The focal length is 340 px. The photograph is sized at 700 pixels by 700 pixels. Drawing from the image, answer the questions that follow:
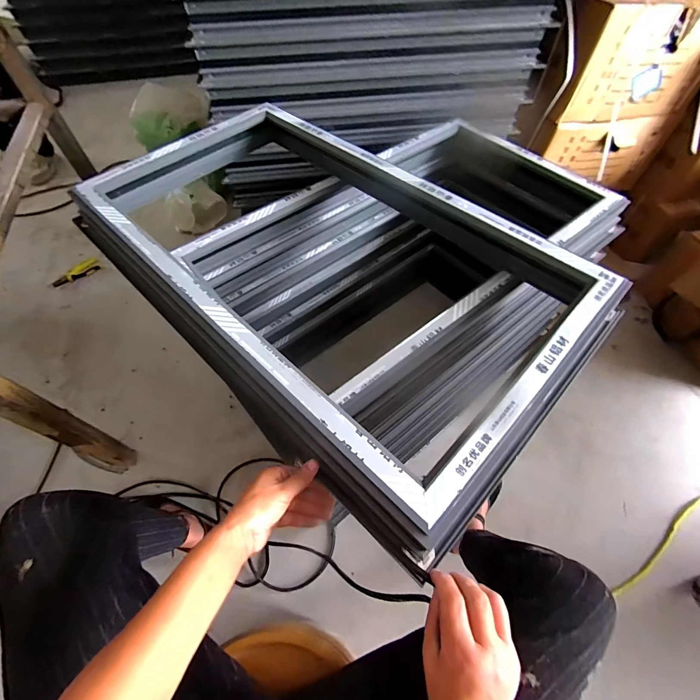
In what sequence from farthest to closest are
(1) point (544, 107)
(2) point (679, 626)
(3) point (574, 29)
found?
1. (1) point (544, 107)
2. (3) point (574, 29)
3. (2) point (679, 626)

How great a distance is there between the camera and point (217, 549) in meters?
0.337

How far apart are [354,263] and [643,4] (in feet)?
2.947

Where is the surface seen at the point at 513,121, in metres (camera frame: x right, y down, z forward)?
(0.481, -0.665, 1.050)

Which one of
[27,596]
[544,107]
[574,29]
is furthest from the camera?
[544,107]

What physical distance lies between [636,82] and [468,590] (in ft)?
4.486

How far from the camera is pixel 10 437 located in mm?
1001

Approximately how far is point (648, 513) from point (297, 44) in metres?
1.526

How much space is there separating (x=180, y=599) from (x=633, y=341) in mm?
1474

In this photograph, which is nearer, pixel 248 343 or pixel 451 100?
pixel 248 343

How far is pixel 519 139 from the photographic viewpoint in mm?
1119

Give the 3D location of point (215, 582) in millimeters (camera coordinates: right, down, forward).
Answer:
(-134, 233, 332)

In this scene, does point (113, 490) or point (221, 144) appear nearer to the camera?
point (221, 144)

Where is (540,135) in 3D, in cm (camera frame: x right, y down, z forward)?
(58.0, -65.1, 109.0)

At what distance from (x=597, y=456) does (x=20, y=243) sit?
7.701ft

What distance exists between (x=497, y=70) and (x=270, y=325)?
93.6 cm

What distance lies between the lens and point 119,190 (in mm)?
710

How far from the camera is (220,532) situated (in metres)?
0.346

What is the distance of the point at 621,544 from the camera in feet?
2.881

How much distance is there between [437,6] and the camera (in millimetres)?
902

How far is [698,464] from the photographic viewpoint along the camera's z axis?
938 mm

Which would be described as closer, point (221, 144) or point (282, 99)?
point (221, 144)

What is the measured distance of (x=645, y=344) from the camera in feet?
3.952
